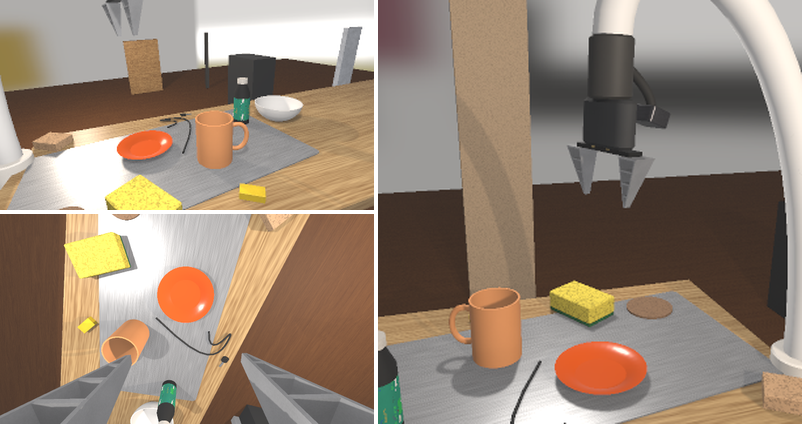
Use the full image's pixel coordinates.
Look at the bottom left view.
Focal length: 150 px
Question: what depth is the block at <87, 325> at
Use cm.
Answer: Maybe 39.5 cm.

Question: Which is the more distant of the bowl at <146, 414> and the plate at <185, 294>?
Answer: The more distant is the bowl.

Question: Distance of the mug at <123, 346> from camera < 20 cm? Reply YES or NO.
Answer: NO

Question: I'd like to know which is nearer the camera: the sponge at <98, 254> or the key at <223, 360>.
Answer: Pretty sure it's the sponge.

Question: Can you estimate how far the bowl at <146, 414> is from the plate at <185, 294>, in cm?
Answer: approx 45.6 cm

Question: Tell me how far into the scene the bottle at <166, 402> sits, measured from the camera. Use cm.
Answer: Maybe 40.0 cm.

